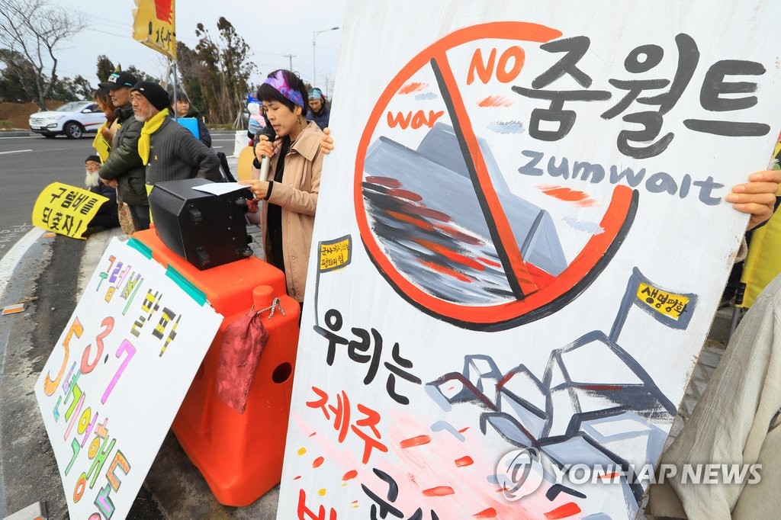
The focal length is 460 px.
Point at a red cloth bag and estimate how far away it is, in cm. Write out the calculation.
Pixel: (239, 359)
Opposite edges: (229, 405), (252, 311)
Size in the image = √((252 − 229)² + (405 − 311)²) = 97 px
Real size ≈ 26.2 cm
Depth = focal length × real size / size in the image = 460 × 26.2 / 97 = 124.2 cm
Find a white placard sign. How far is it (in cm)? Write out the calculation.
Pixel: (120, 379)
Opposite edges: (82, 517), (152, 261)
Size in the image = √((152 − 82)² + (517 − 261)²) = 265 px
Real size ≈ 79.2 cm
Depth = focal length × real size / size in the image = 460 × 79.2 / 265 = 137.5 cm
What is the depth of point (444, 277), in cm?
94.8
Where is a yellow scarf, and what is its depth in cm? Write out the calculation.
Pixel: (148, 133)
Opposite edges: (141, 160), (163, 108)
Size in the image = √((163 − 141)² + (160 − 108)²) = 56 px
Real size ≈ 26.8 cm
Depth = focal length × real size / size in the image = 460 × 26.8 / 56 = 220.1 cm
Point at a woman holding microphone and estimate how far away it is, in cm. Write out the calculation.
Pixel: (287, 177)
Opposite edges: (282, 69), (291, 296)
Size in the image = √((291 − 282)² + (296 − 69)²) = 227 px
Real size ≈ 78.7 cm
Depth = focal length × real size / size in the image = 460 × 78.7 / 227 = 159.5 cm
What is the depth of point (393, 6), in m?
0.990
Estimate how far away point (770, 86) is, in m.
0.697
